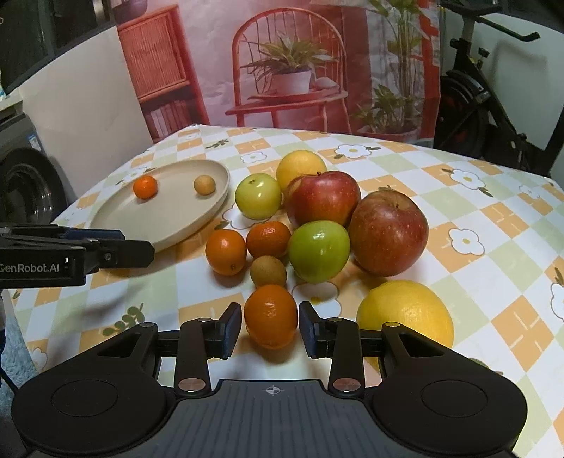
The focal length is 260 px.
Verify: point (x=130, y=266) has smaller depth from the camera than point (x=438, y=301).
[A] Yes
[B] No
[B] No
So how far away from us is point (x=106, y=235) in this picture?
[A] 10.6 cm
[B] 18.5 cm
[B] 18.5 cm
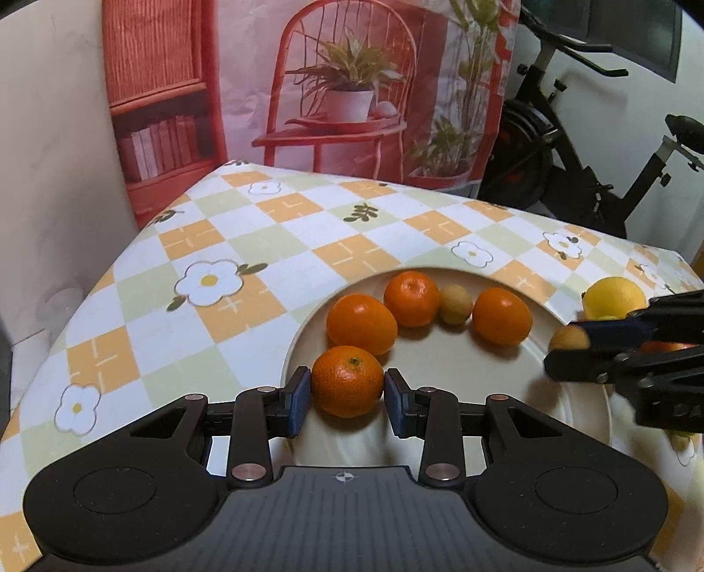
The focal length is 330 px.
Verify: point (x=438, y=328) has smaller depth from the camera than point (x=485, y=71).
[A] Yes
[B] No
[A] Yes
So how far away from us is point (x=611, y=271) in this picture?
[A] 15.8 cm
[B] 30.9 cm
[B] 30.9 cm
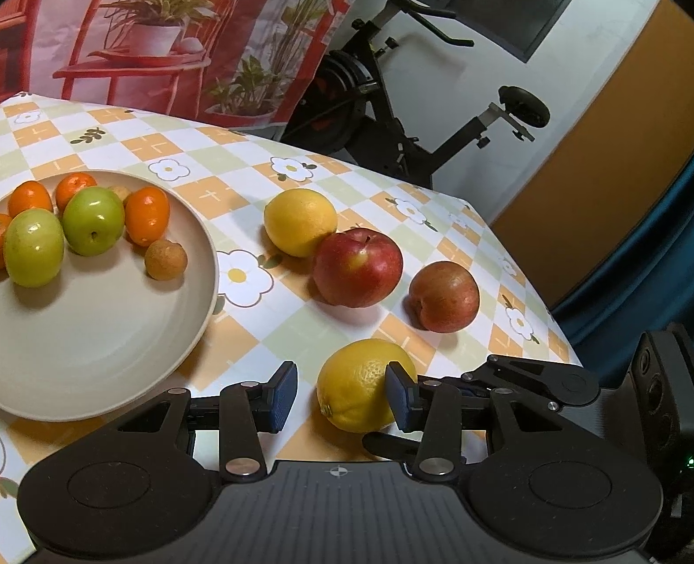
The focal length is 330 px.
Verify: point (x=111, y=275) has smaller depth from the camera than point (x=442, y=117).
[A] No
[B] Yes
[B] Yes
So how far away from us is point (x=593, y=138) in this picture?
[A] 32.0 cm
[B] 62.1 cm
[B] 62.1 cm
